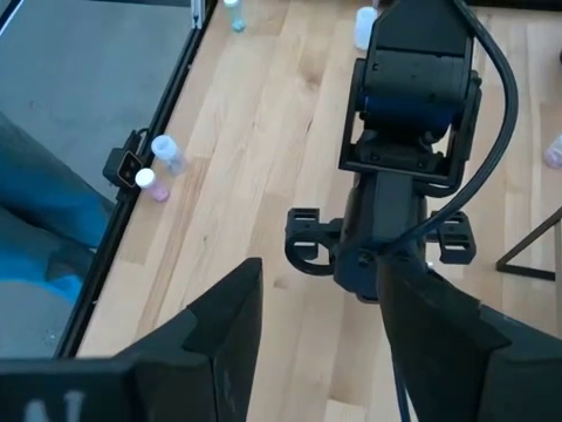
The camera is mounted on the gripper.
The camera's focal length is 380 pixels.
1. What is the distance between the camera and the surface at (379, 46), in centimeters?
23.3
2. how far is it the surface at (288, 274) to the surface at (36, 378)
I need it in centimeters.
47.6
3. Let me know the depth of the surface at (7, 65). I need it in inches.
73.9
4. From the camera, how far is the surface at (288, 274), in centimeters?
50.5
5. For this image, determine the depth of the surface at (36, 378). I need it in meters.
0.035
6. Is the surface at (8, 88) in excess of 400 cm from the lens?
No.
